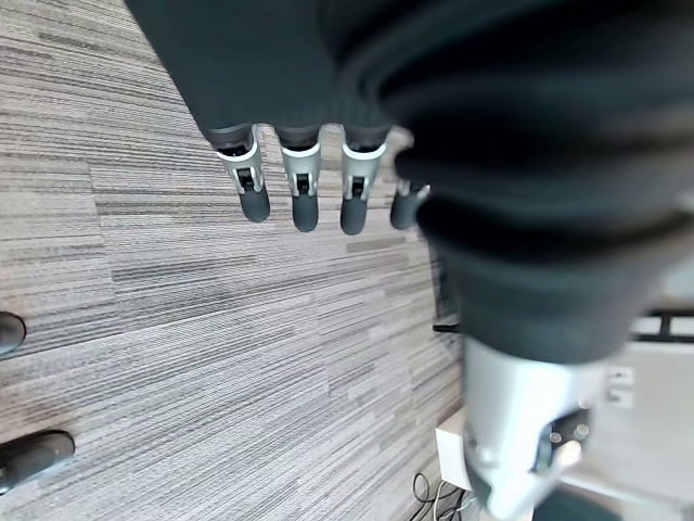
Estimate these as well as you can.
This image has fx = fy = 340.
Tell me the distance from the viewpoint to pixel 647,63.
around 38 mm
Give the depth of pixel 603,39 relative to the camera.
around 39 mm
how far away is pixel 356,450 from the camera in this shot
around 945 mm
